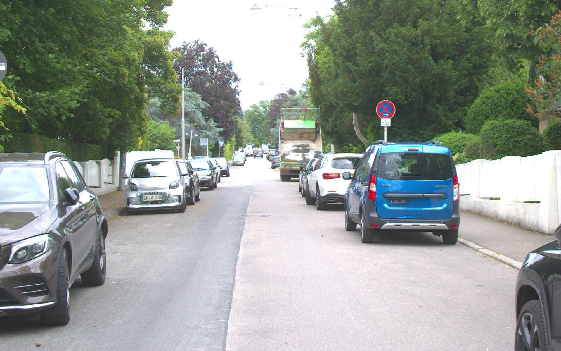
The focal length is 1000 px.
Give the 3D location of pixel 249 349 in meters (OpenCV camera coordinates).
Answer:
(-0.24, 1.42, 8.08)

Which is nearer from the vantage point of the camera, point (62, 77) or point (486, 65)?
point (62, 77)

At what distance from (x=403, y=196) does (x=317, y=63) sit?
43485 millimetres

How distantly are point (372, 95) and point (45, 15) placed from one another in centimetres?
2090

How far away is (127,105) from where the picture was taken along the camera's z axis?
125 ft

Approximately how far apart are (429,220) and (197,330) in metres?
8.93

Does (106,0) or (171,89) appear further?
(171,89)

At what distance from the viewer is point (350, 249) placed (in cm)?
1667

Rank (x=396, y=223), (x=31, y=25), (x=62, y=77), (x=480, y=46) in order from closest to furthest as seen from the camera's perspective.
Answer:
(x=396, y=223) < (x=31, y=25) < (x=62, y=77) < (x=480, y=46)

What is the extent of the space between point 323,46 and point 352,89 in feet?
29.4

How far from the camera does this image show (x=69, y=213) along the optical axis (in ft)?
32.6

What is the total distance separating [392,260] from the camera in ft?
50.1

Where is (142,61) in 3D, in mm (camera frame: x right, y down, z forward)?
(-4213, -3376, 30946)

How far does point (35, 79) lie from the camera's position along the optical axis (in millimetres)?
24378

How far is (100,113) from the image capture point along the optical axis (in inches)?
1311

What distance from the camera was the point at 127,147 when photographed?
4185 centimetres

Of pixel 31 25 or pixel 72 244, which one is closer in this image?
pixel 72 244

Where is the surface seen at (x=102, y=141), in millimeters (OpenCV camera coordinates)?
(-7369, -1272, 41965)

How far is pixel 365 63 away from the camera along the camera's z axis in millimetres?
43673

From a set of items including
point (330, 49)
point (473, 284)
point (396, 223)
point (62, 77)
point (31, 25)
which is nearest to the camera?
point (473, 284)

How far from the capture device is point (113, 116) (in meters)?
34.2

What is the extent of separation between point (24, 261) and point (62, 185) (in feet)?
5.89

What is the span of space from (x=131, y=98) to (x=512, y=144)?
13.8 m
